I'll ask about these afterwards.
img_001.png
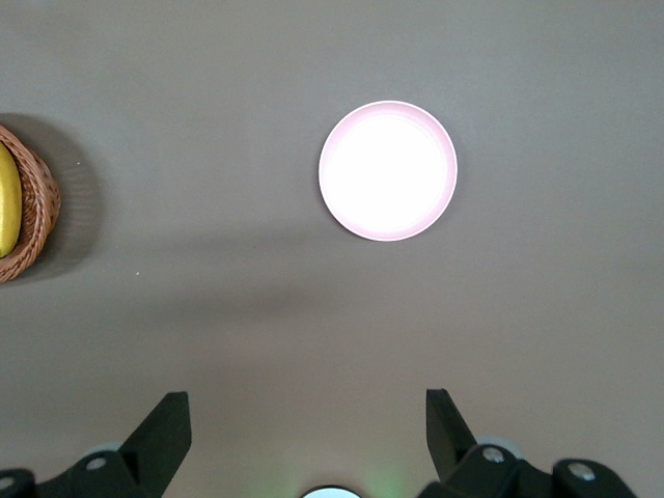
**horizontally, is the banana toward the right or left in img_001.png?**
Left.

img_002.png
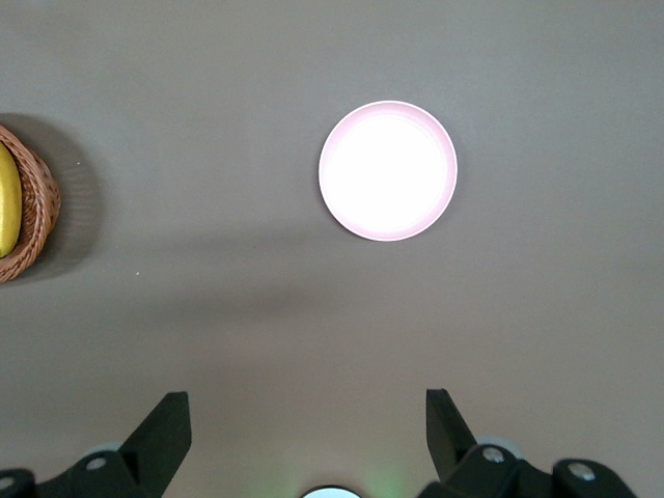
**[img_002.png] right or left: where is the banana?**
Left.

